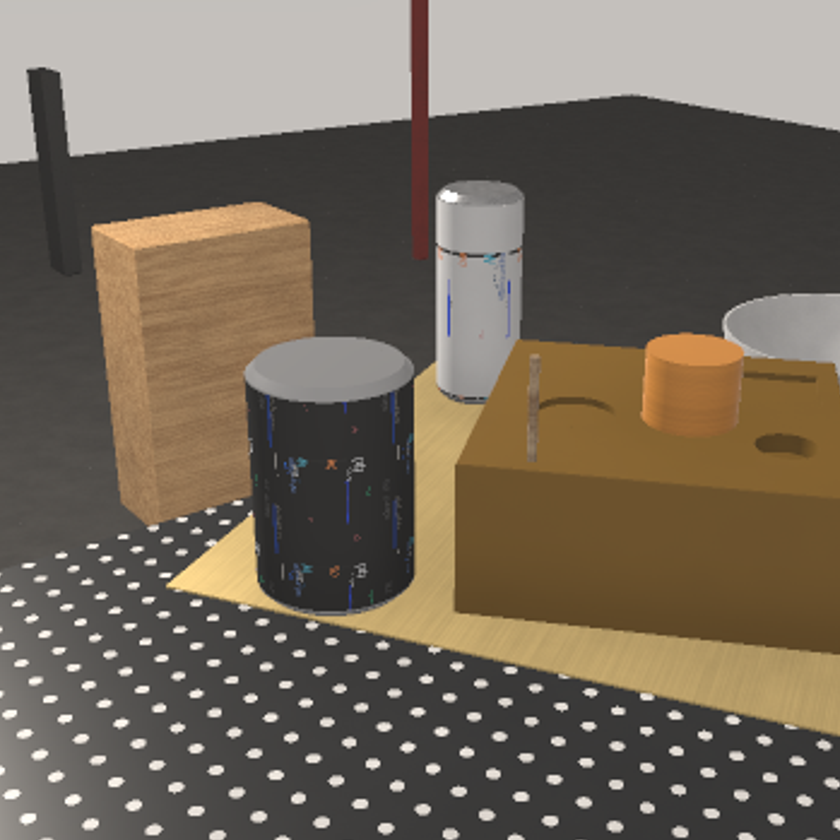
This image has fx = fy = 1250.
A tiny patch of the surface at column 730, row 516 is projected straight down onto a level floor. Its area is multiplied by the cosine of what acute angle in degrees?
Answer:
90
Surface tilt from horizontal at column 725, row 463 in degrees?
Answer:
0
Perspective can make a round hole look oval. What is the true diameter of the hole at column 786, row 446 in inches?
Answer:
1.1
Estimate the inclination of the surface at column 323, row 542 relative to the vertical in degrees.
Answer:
0
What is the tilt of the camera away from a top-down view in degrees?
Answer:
67
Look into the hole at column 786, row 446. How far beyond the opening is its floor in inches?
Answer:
0.4
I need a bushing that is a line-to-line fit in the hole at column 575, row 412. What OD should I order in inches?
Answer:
1.5
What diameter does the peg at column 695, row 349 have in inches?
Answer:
1.8
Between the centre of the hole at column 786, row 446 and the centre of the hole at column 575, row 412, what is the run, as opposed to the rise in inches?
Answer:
3.9
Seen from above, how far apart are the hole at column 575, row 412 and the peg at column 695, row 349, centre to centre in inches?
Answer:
2.1
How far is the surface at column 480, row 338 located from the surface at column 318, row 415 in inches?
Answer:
10.6
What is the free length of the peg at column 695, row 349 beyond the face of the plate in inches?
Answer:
1.3
